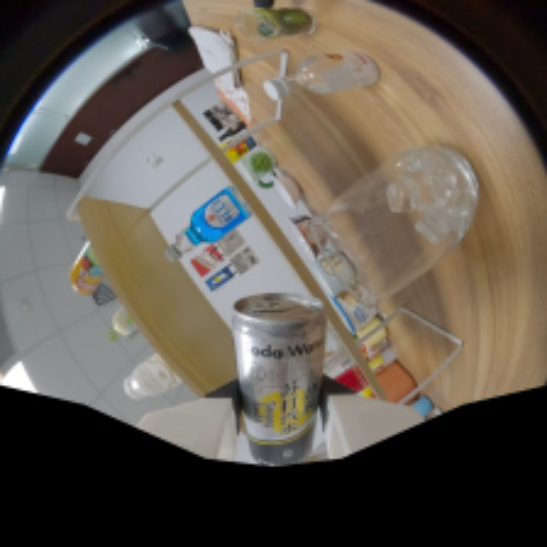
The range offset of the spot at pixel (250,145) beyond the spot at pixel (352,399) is 0.48 m.
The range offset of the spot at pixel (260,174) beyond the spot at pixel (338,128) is 0.36 m.
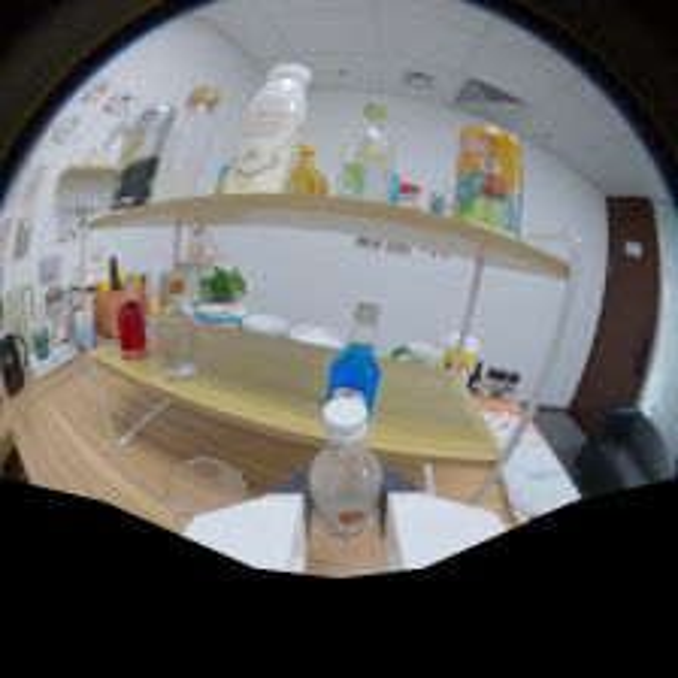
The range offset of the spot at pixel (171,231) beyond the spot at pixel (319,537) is 0.90 m.
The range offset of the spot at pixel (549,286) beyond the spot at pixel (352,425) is 1.64 m.
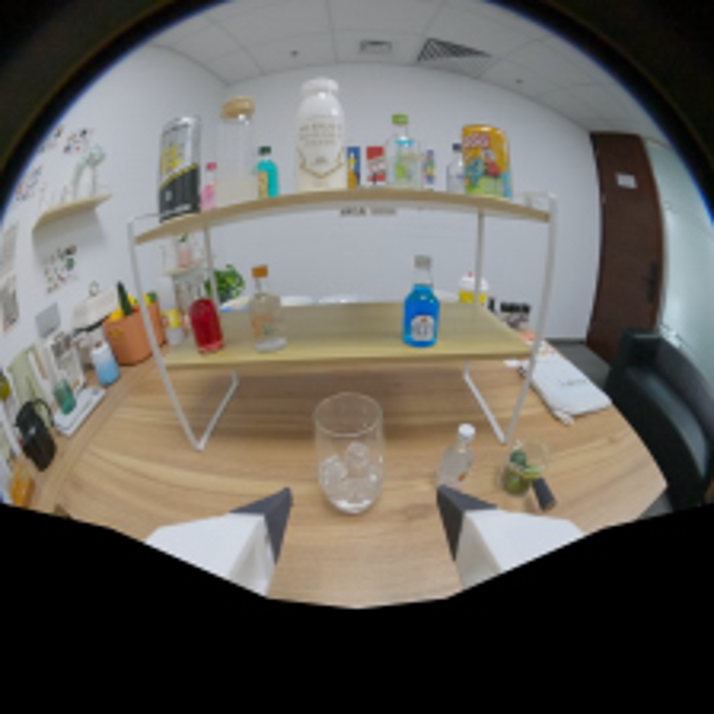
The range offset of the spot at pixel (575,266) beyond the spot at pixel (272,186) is 1.63 m.
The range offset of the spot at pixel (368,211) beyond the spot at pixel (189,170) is 1.62 m.
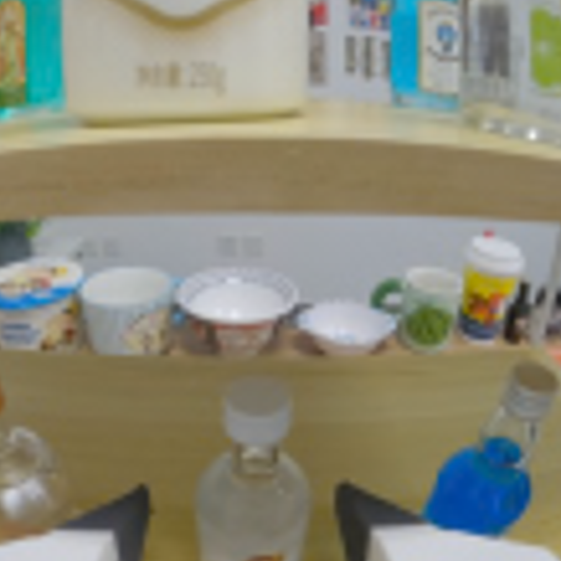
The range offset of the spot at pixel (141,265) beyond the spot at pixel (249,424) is 1.93 m.
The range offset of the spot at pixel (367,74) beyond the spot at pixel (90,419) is 1.50 m.
